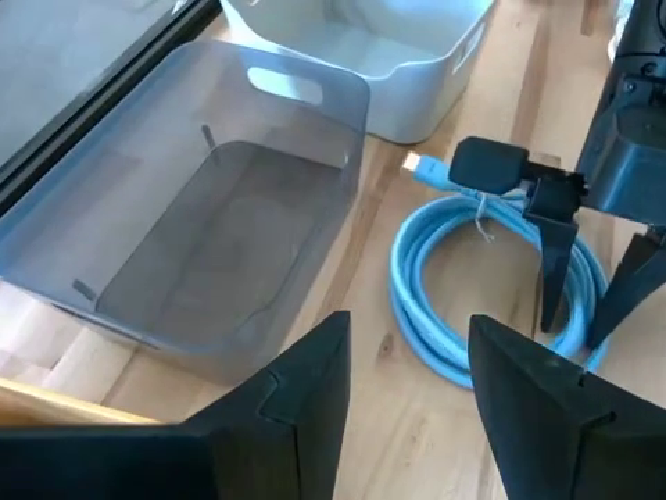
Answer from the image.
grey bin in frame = Yep
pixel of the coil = x=429, y=271
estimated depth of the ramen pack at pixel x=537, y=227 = Not in view
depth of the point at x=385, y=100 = 331 millimetres
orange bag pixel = Orange bag not visible
